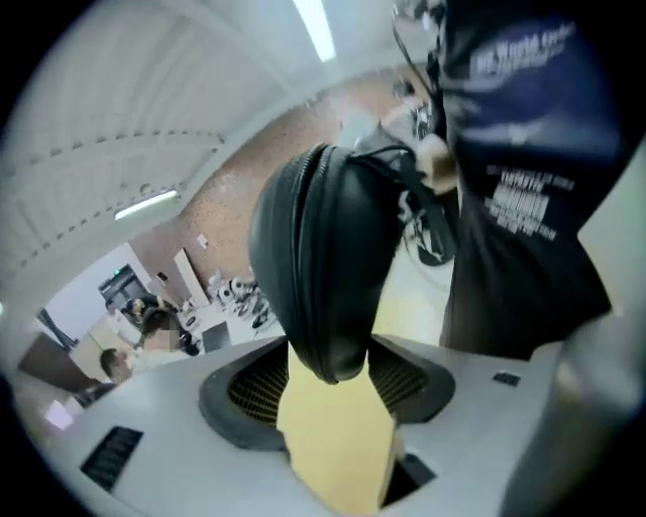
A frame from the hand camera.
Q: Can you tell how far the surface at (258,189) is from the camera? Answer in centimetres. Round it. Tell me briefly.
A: The distance from the camera to the surface at (258,189) is 245 cm.
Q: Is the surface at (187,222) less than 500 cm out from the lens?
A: Yes.
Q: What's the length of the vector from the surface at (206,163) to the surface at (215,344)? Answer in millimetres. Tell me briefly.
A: The distance separating the surface at (206,163) and the surface at (215,344) is roughly 3264 mm.
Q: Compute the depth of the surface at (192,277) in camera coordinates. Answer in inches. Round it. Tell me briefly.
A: Measured from the camera, the surface at (192,277) is 144 in away.
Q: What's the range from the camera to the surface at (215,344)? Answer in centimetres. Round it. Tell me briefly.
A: The range from the camera to the surface at (215,344) is 97 cm.
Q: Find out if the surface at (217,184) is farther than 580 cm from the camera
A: No.
